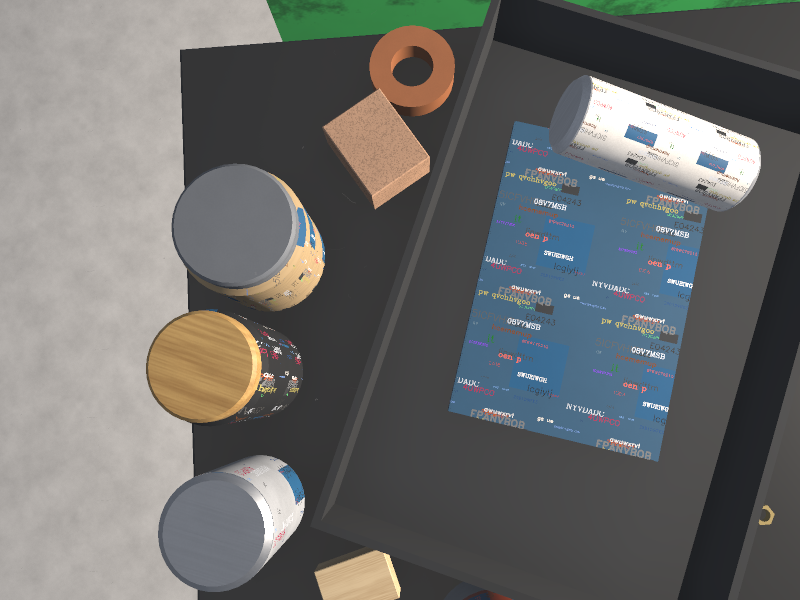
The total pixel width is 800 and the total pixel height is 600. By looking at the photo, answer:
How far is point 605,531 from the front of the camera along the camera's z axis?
523 mm

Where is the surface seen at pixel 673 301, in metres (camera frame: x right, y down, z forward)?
(0.196, 0.001, 0.528)

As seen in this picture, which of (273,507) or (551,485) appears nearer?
(273,507)

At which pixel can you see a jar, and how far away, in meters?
[222,369], 0.398 meters

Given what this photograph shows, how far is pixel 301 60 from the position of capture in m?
0.576

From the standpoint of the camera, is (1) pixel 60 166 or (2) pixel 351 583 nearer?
(2) pixel 351 583

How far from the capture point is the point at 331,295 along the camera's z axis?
21.75 inches

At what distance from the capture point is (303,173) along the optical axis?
0.564 meters

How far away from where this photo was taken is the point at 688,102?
22.04 inches

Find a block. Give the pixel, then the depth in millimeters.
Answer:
[358,577], 502 millimeters

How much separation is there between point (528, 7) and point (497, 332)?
22.7 centimetres

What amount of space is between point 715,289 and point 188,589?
1208mm

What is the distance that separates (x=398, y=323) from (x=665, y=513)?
0.765 feet

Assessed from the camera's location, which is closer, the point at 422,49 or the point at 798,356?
the point at 798,356

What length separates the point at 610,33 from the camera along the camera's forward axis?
50.7cm

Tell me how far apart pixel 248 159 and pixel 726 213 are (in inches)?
14.27

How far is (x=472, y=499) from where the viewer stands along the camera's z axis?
528mm

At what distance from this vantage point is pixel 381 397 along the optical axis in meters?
0.539

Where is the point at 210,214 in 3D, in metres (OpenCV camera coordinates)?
(-0.114, -0.051, 0.442)
